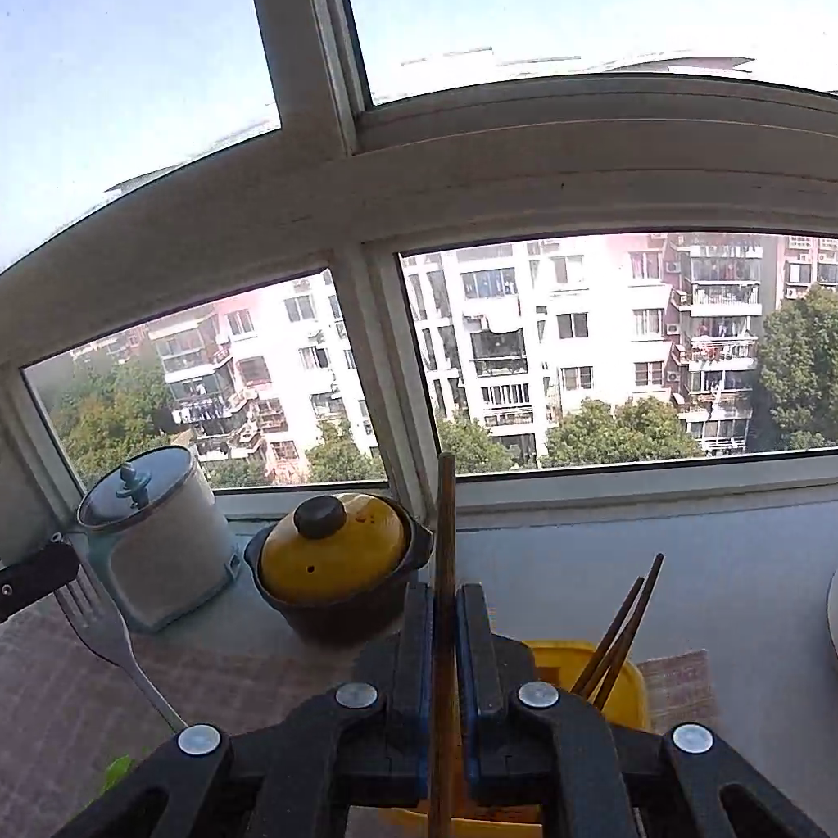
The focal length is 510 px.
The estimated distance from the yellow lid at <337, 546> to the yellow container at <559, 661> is 9.4 inches.
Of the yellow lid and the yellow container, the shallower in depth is the yellow container.
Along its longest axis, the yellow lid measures 5.9 inches.
